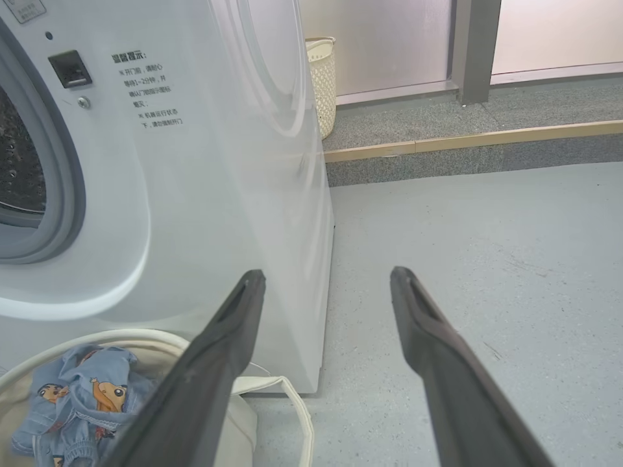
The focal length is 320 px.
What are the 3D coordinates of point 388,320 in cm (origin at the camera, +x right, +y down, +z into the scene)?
(13.8, 15.7, 57.8)

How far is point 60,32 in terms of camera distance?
20.8 cm

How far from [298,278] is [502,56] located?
1090 mm

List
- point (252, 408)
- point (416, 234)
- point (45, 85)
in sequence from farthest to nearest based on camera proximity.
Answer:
1. point (416, 234)
2. point (252, 408)
3. point (45, 85)

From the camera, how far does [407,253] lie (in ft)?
2.32

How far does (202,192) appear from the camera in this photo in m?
0.26

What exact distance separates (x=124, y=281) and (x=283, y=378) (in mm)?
205

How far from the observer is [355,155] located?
91.2 cm

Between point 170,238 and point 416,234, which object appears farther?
point 416,234

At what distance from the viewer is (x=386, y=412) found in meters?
0.46

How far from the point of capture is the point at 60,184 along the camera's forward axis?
11.30 inches

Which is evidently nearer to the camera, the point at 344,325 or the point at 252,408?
the point at 252,408

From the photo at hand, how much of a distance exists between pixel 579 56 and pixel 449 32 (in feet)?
1.41

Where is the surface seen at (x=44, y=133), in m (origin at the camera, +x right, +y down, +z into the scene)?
(-0.211, -0.079, 0.256)

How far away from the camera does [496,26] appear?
0.89m

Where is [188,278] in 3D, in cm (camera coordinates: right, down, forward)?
(-12.3, 4.5, 32.6)

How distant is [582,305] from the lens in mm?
522

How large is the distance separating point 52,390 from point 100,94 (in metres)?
0.30

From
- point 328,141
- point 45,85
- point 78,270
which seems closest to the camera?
point 45,85

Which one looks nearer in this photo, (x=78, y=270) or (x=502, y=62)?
(x=78, y=270)

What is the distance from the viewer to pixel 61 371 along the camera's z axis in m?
0.34

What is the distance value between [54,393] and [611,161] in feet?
4.05

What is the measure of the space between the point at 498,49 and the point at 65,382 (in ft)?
4.35
